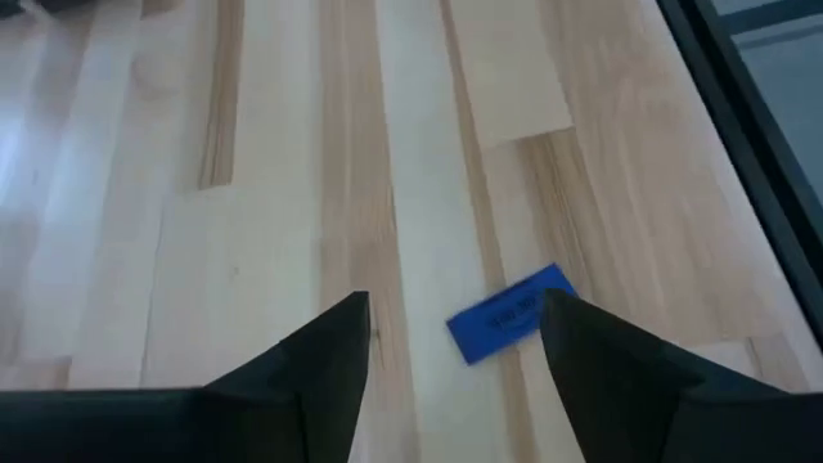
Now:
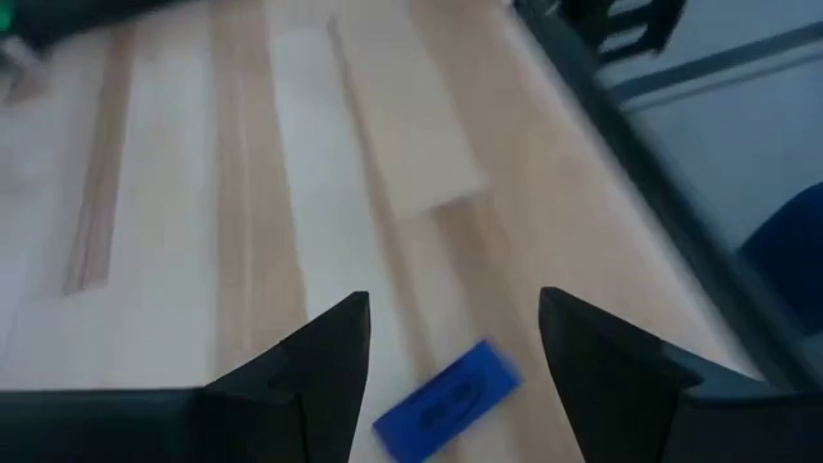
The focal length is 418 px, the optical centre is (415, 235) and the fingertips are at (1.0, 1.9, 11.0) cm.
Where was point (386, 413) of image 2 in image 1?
[460, 313]
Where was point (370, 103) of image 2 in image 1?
[468, 34]
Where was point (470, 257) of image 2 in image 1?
[548, 188]
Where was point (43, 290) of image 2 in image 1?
[181, 185]
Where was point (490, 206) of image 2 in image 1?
[574, 142]
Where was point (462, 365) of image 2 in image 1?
[530, 283]
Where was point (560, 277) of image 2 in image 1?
[633, 213]
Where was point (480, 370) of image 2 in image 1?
[546, 289]
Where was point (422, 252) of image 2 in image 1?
[504, 180]
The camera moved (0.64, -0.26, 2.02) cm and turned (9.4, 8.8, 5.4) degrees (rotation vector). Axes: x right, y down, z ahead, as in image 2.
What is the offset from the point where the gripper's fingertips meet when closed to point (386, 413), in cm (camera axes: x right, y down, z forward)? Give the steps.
In image 1: (460, 313)
Lens distortion: small
Without the rotation = (460, 313) rotated by (-9.4, -8.8, -5.4) degrees = (407, 384)
Shift in y = 384 - 413 = -29 px
Pixels from centre = 384 - 235 = 149 px
Depth = (focal length * move down - pixels from centre * move ahead) / shift = (418 * (-0.26) - 149 * 2.02) / (-29) = (-108.68 - 300.98) / (-29) = -409.66 / (-29) = 14.1 cm
Right of the camera = (x - centre x) * depth / focal length = (386 - 415) * 14.1 / 418 = -1.0 cm
Down from the camera = (y - centre y) * depth / focal length = (413 - 235) * 14.1 / 418 = 6.0 cm
Offset = (right, down, depth) - fingertips = (-1.0, 6.0, 14.1) - (1.0, 1.9, 11.0) = (-2.0, 4.1, 3.1) cm
Would the fingertips close on that exact spot? no
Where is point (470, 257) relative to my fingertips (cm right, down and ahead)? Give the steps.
In image 1: (548, 188)
Lens distortion: small
Without the rotation = (548, 188) rotated by (-9.4, -8.8, -5.4) degrees = (478, 248)
Shift in y = 248 - 257 = -9 px, too small to triangulate
Depth ≈ 16.6 cm
Right of the camera = (x - centre x) * depth / focal length = (470 - 415) * 16.6 / 418 = 2.2 cm
Down from the camera = (y - centre y) * depth / focal length = (257 - 235) * 16.6 / 418 = 0.9 cm
Offset = (right, down, depth) - fingertips = (2.2, 0.9, 16.6) - (1.0, 1.9, 11.0) = (1.2, -1.0, 5.6) cm
Would the fingertips close on that exact spot? no
